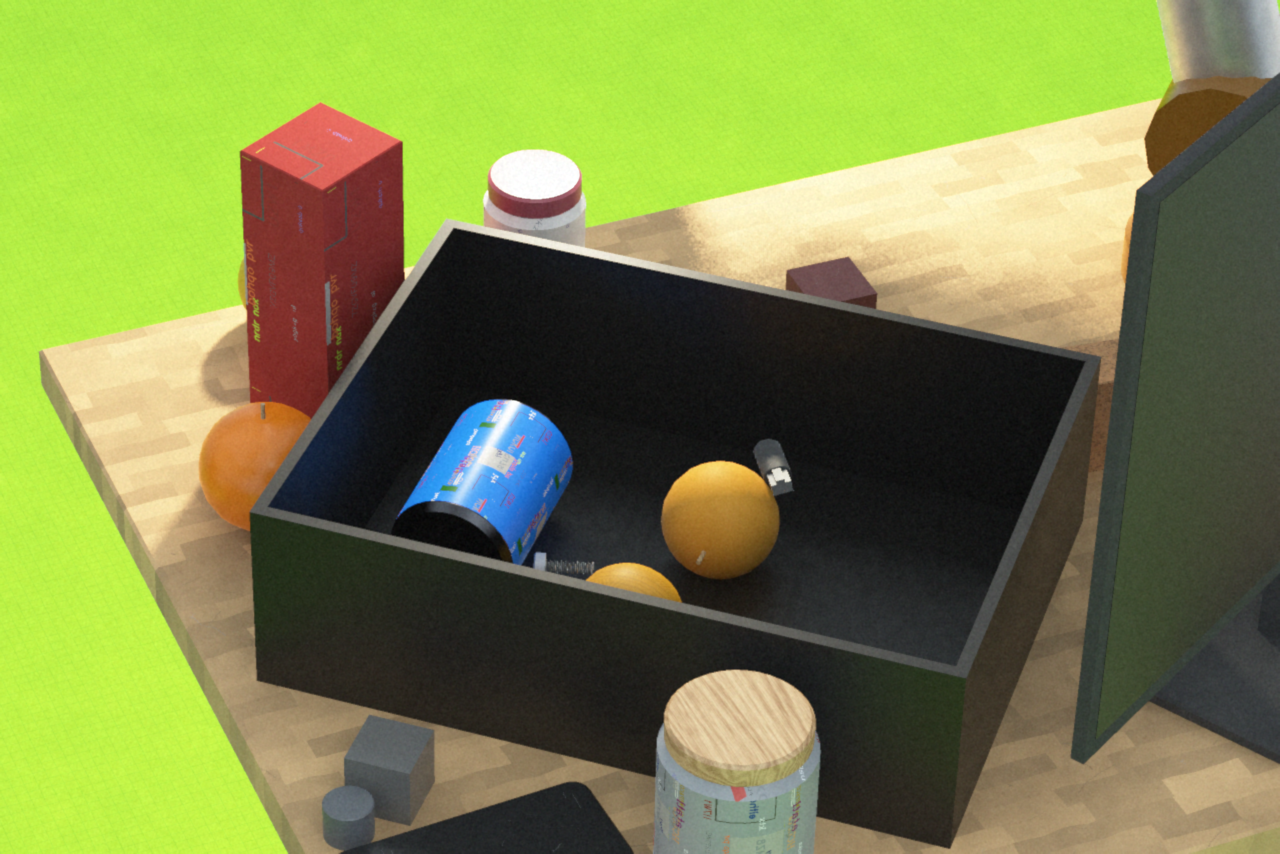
Prompt: How far is it from the jar seen at x=736, y=768 over to the plug seen at x=773, y=466? (Unit: feet)
Response: My estimate is 1.0 feet.

Prompt: What distance separates the cube seen at x=392, y=767 from the camera? (Unit: feet)
Response: Roughly 7.1 feet from the viewpoint.

Prompt: Tell me the distance from the viewpoint to the jar seen at x=736, y=768. (Unit: feet)
Response: Maybe 6.8 feet.

Prompt: Verify: the cylinder seen at x=348, y=817 has smaller depth from the camera than the surface at x=1113, y=288. Yes or no?
Response: yes

Prompt: Straight-line distance, the cylinder seen at x=348, y=817 to the cube seen at x=392, y=767? (Unit: feet)
Response: It's about 0.1 feet.

